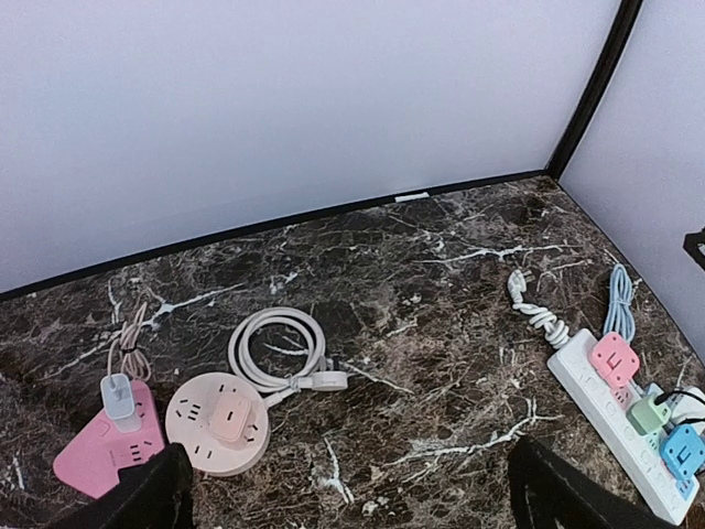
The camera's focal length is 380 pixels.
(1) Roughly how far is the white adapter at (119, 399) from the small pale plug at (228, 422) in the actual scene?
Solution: roughly 10.0 centimetres
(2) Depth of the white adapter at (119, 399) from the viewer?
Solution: I'd estimate 27.3 centimetres.
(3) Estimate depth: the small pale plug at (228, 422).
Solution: That's 28.1 centimetres.
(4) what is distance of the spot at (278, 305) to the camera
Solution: It's about 44.2 centimetres away.
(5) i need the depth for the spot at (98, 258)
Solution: 45.5 centimetres or so.
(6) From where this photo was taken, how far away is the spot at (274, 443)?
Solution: 34.0 centimetres, roughly.
